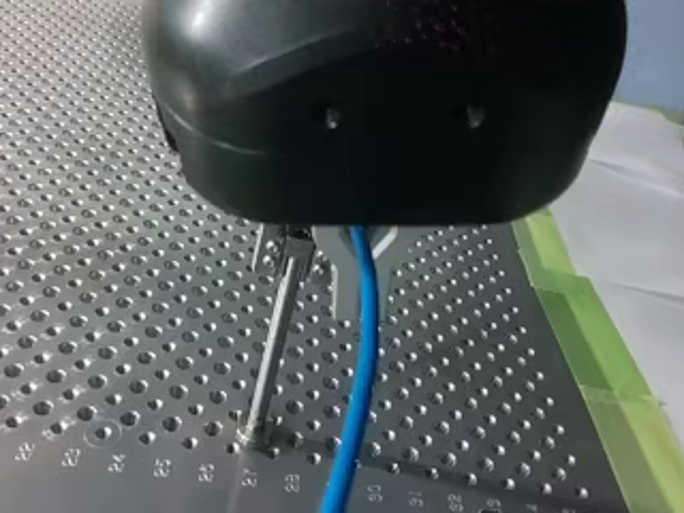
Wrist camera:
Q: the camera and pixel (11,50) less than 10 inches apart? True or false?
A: False.
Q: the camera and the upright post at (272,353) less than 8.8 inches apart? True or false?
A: False.
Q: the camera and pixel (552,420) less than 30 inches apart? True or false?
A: True.
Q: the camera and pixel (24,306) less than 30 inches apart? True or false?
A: True.
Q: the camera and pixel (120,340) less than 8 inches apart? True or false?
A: False.
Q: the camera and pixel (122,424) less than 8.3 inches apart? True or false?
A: False.
